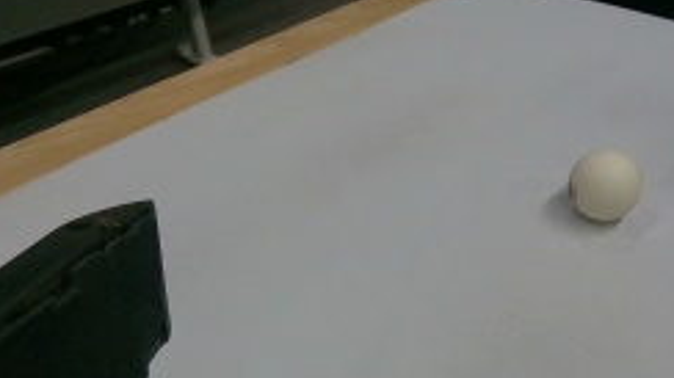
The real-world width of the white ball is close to 3.8 cm.
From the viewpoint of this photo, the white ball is 32.0 cm away.
